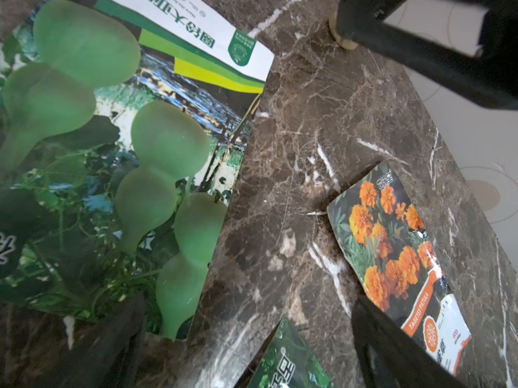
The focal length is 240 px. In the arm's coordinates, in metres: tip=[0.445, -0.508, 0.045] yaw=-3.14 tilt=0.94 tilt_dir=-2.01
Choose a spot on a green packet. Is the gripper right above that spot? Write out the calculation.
Green packet: at (287, 366)
Spot straight below the gripper: (217, 302)
Error right in the image: about 0.039 m
Error up in the image: about -0.030 m
Image right, in the arm's axes = (cos(yaw), sin(yaw)) = (cos(-3.14), sin(-3.14)) = (-1.000, -0.002)
Image up, in the arm's axes = (-sin(yaw), cos(yaw)) = (0.002, -1.000)
Move = error right * image right + error up * image up = 0.039 * (-1.000, -0.002) + (-0.030) * (0.002, -1.000) = (-0.039, 0.030) m
New position = tip + move = (0.445, -0.508) + (-0.039, 0.030) = (0.406, -0.478) m
Length of the move = sqrt((-0.039)^2 + 0.030^2) = 0.049 m
Lined up (within 0.02 m)? 0.049 >= 0.02, so no
